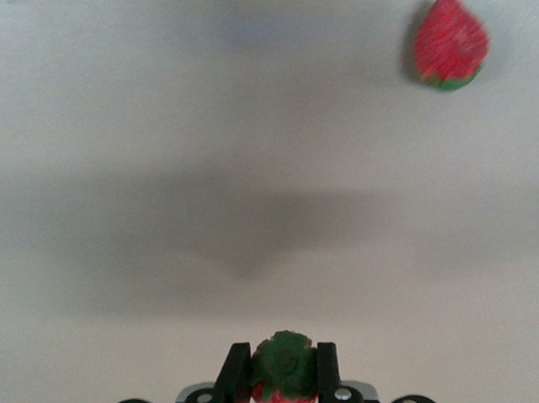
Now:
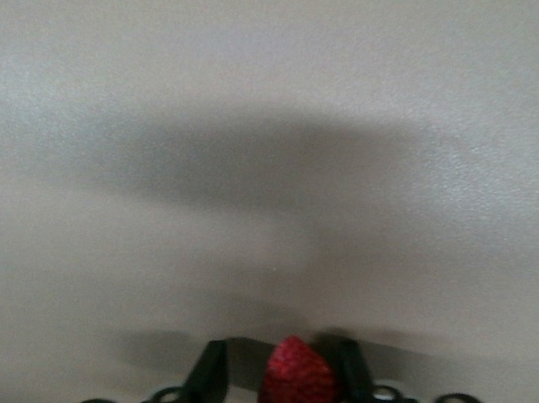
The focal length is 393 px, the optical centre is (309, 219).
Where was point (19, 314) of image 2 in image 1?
[189, 60]
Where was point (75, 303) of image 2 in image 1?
[232, 35]
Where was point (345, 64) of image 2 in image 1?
out of view
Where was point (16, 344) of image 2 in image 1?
[194, 87]
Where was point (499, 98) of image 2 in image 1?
out of view
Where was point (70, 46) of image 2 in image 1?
out of view
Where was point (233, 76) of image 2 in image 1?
out of view
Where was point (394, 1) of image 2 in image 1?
out of view
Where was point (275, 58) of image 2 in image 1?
out of view
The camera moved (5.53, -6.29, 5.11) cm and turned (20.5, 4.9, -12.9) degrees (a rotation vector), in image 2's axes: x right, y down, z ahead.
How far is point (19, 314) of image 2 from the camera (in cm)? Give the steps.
Match in image 1: (189, 60)
Lens distortion: small
Corrected for the turn = (189, 60) rotated by (-20.5, -4.9, 12.9) degrees = (185, 181)
Disparity in x = 185 − 19 = 166 px
Pixels from centre = 185 − 309 = -124 px
Depth = (focal length × move right − pixels from centre × move ahead) / disparity = (393 × 5.53 − (-124) × 5.11) / 166 = (2173.29 − (-633.64)) / 166 = 2806.93 / 166 = 16.9 cm
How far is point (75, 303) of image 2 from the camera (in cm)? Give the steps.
Match in image 1: (232, 35)
Lens distortion: small
Corrected for the turn = (232, 35) rotated by (-20.5, -4.9, 12.9) degrees = (231, 170)
Disparity in x = 231 − 75 = 156 px
Pixels from centre = 231 − 309 = -78 px
Depth = (focal length × move right − pixels from centre × move ahead) / disparity = (393 × 5.53 − (-78) × 5.11) / 156 = (2173.29 − (-398.58)) / 156 = 2571.87 / 156 = 16.5 cm
